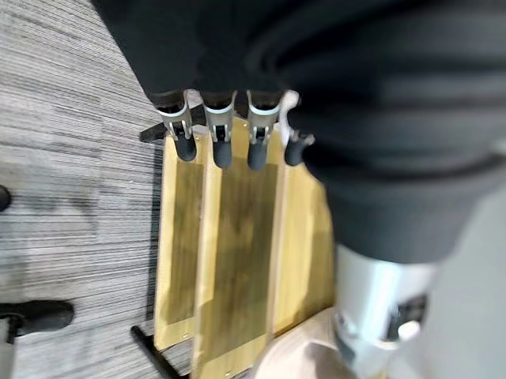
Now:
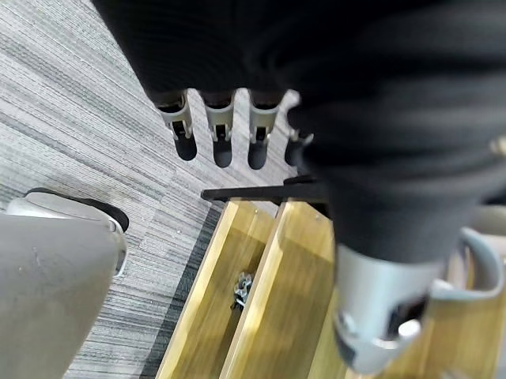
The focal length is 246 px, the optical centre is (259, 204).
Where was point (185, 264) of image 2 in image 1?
[150, 209]
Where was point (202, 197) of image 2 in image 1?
[142, 140]
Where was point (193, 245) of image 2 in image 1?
[151, 190]
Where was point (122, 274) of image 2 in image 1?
[93, 235]
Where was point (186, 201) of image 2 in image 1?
[126, 150]
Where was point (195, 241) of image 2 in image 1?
[151, 185]
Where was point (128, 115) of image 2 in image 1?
[23, 74]
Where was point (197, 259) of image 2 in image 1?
[160, 202]
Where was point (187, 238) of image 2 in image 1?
[143, 185]
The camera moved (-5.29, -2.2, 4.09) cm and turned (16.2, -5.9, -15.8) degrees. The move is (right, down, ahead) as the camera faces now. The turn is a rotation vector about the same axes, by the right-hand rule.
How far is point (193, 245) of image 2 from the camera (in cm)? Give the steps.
Same point in image 1: (151, 190)
Lens distortion: small
Corrected for the turn = (151, 190) rotated by (-16.2, 5.9, 15.8) degrees = (177, 234)
Parallax in x = 177 − 193 = -16 px
Pixels from centre = 177 − 259 = -82 px
Depth = (focal length × move right − pixels from centre × move ahead) ÷ parallax = (246 × (-5.29) − (-82) × 4.09) ÷ (-16) = (-1301.34 − (-335.38)) ÷ (-16) = -965.96 ÷ (-16) = 60.4 cm
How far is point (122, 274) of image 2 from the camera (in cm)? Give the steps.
Same point in image 1: (93, 235)
Lens distortion: small
Corrected for the turn = (93, 235) rotated by (-16.2, 5.9, 15.8) degrees = (109, 261)
Parallax in x = 109 − 122 = -13 px
Pixels from centre = 109 − 259 = -150 px
Depth = (focal length × move right − pixels from centre × move ahead) ÷ parallax = (246 × (-5.29) − (-150) × 4.09) ÷ (-13) = (-1301.34 − (-613.5)) ÷ (-13) = -687.84 ÷ (-13) = 52.9 cm
